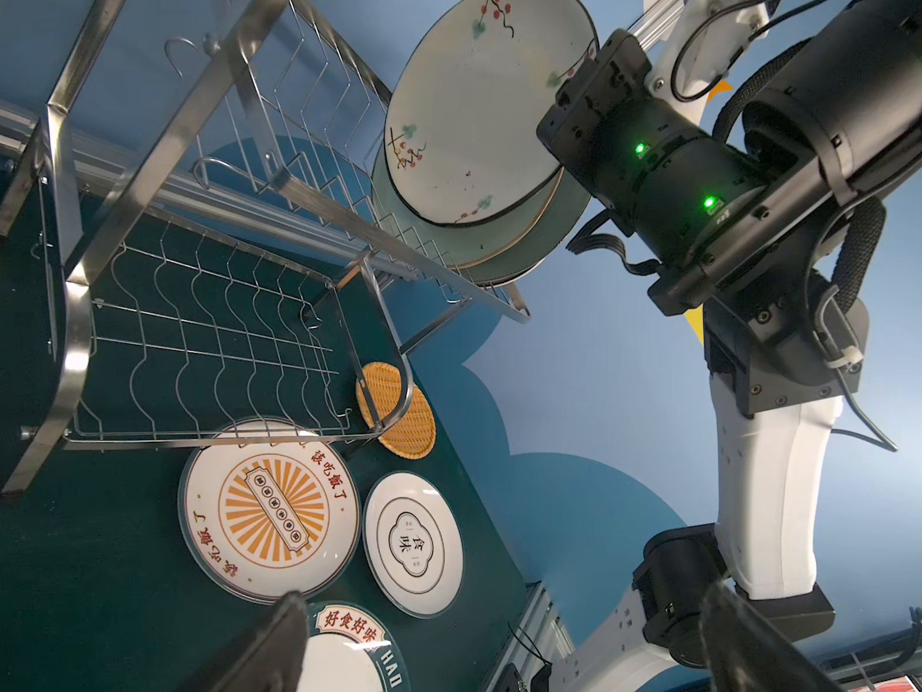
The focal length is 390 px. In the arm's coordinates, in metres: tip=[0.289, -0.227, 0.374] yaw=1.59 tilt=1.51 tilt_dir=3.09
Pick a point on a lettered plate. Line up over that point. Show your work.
Lettered plate: pixel (267, 504)
Going straight down, the gripper lands: below the image
Gap right in the image ≈ 0.029 m
Gap up in the image ≈ 0.244 m
Image right, in the arm's axes = (cos(yaw), sin(yaw)) = (cos(1.59), sin(1.59)) = (-0.019, 1.000)
Image up, in the arm's axes = (-sin(yaw), cos(yaw)) = (-1.000, -0.019)
Move = gap right × image right + gap up × image up = 0.029 × (-0.019, 1.000) + 0.244 × (-1.000, -0.019) = (-0.245, 0.024) m
Target = tip + move = (0.289, -0.227) + (-0.245, 0.024) = (0.044, -0.203) m
Length of the move = √((-0.245)² + 0.024²) = 0.246 m
Lined up already (within 0.02 m)? 0.246 ≥ 0.02, so no
